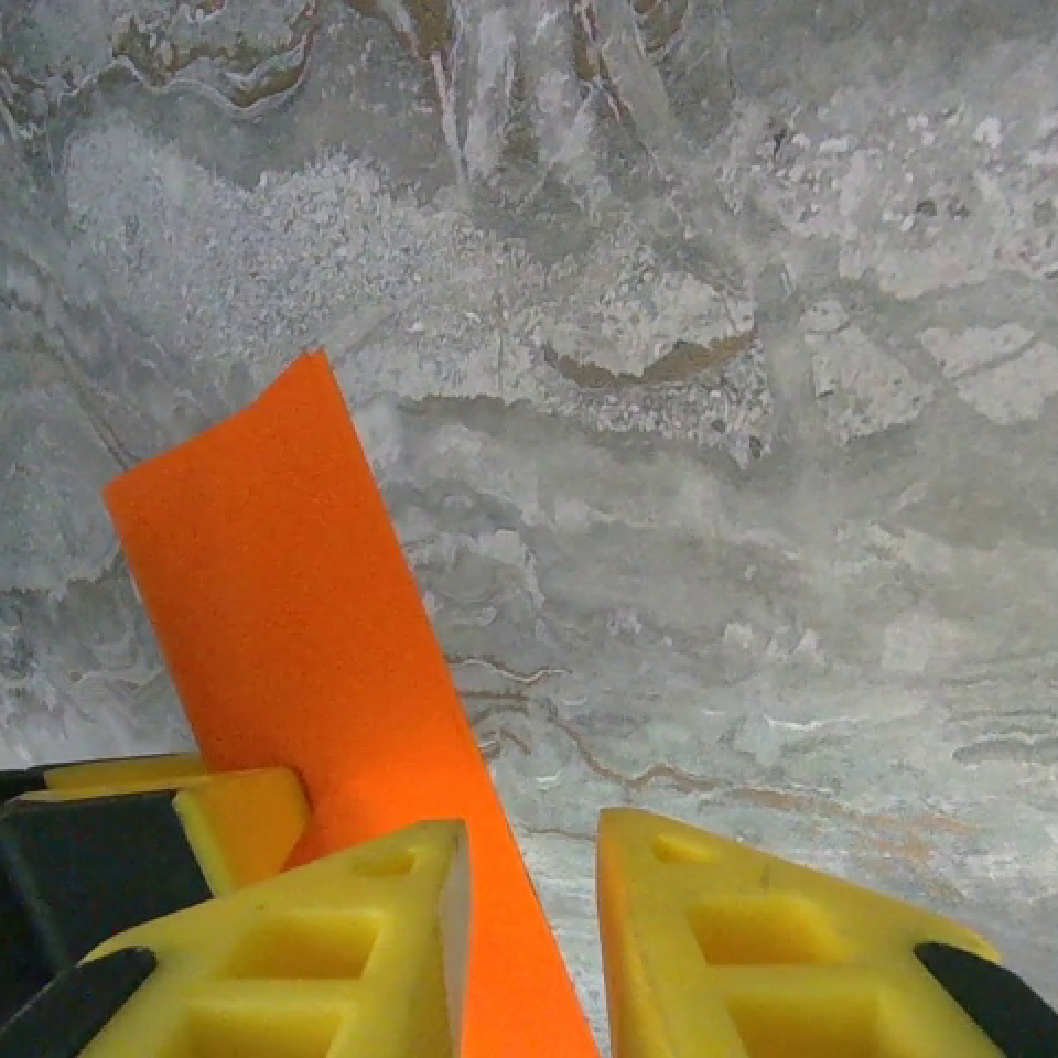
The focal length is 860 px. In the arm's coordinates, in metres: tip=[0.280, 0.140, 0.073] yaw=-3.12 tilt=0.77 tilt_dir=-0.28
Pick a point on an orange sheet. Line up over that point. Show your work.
Orange sheet: pixel (265, 560)
Where the gripper would land: (784, 686)
Gap right in the image: about -0.141 m
Gap up in the image: about -0.003 m
Image right, in the arm's axes = (cos(yaw), sin(yaw)) = (cos(-3.12), sin(-3.12)) = (-1.000, -0.022)
Image up, in the arm's axes = (-sin(yaw), cos(yaw)) = (0.022, -1.000)
Move = gap right * image right + gap up * image up = -0.141 * (-1.000, -0.022) + (-0.003) * (0.022, -1.000) = (0.141, 0.006) m
New position = tip + move = (0.280, 0.140) + (0.141, 0.006) = (0.421, 0.146) m
Length of the move = sqrt(0.141^2 + 0.006^2) = 0.141 m
Lined up to begin with (within 0.02 m)? 0.141 >= 0.02, so no
